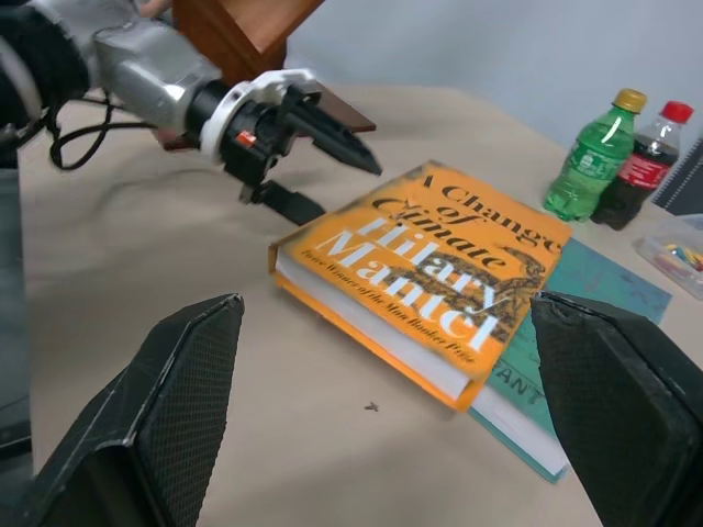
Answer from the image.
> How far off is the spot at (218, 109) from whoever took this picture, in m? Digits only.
0.298
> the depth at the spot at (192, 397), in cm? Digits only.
7.2
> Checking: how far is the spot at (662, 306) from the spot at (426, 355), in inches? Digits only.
10.4
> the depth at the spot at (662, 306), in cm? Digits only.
38.2
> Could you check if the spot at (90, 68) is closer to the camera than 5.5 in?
no
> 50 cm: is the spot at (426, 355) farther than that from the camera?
no
